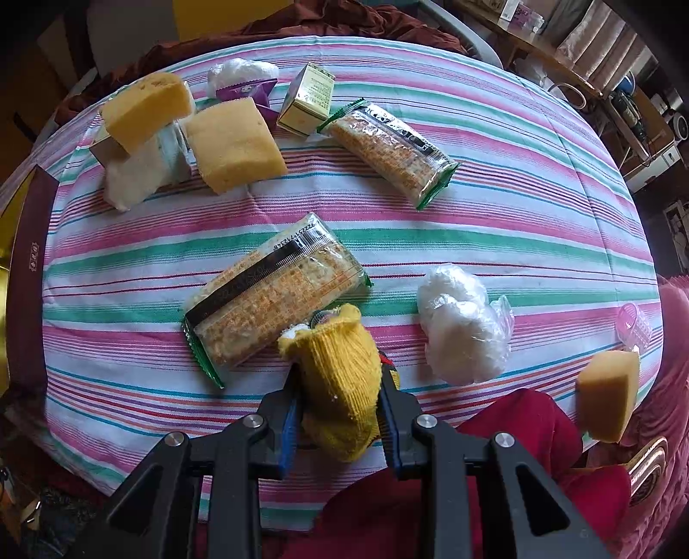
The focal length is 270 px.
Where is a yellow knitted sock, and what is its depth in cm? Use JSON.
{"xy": [338, 357], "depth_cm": 9.0}
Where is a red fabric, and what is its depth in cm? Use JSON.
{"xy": [355, 515], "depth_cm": 11.2}
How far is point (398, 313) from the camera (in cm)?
16.0
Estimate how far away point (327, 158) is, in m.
0.185
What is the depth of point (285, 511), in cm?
13.1
